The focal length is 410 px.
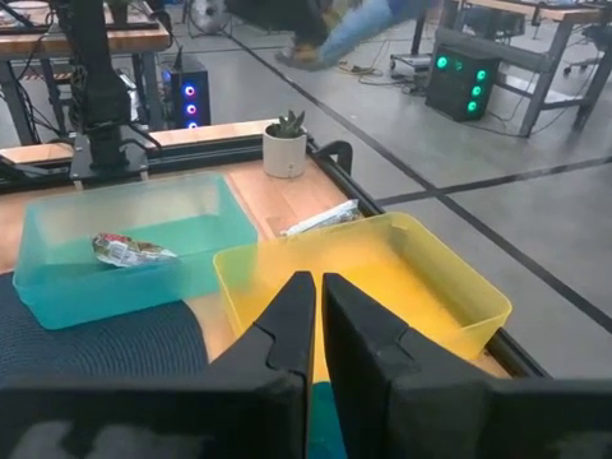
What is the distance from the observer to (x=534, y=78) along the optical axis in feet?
11.21

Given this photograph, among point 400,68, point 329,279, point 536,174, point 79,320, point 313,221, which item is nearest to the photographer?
point 329,279

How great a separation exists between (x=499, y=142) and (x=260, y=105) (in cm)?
191.5

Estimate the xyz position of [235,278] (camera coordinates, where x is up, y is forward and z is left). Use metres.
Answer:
(-0.056, 0.467, 0.082)

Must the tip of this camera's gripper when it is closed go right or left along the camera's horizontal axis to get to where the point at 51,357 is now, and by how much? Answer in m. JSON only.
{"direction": "left", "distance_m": 0.258}

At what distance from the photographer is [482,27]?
11.832 feet

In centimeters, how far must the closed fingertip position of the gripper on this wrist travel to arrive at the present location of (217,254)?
34.5

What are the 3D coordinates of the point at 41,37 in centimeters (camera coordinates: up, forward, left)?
(78.8, 158.8, 108.6)

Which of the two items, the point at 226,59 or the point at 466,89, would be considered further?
the point at 226,59

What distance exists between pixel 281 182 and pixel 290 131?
8.9 centimetres

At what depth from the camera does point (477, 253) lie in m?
2.02

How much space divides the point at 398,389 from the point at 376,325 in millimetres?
18

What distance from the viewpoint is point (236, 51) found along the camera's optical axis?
504.1 cm

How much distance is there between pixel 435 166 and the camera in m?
2.75

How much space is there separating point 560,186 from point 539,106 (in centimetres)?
78.7

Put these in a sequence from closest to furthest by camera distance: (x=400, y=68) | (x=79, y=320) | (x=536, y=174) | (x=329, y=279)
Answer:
(x=329, y=279) < (x=79, y=320) < (x=536, y=174) < (x=400, y=68)

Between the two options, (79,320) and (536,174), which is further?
(536,174)

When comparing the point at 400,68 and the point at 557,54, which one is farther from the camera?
the point at 400,68

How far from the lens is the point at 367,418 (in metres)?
0.07

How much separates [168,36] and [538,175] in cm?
238.1

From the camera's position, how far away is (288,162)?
712mm

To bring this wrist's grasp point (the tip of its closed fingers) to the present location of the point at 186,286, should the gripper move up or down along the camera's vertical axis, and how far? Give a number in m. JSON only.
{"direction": "down", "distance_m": 0.047}

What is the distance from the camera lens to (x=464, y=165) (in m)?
2.79

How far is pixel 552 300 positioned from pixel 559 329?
0.17m

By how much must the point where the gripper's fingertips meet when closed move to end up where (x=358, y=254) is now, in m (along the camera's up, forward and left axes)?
(-0.014, 0.427, -0.064)

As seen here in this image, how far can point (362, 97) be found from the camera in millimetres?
3856

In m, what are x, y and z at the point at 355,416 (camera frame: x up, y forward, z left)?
(-0.036, 0.080, -0.009)
